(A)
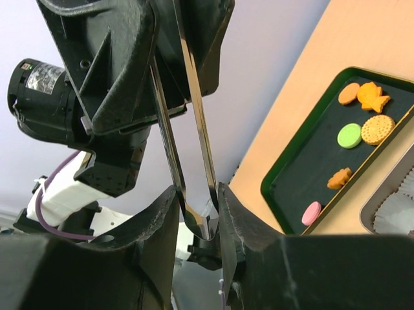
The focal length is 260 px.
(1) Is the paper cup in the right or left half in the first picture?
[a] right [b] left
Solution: [a] right
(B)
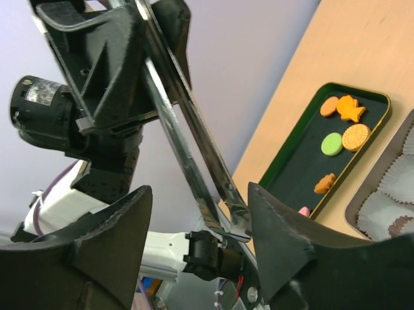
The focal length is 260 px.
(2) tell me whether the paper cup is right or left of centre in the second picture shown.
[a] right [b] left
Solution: [a] right
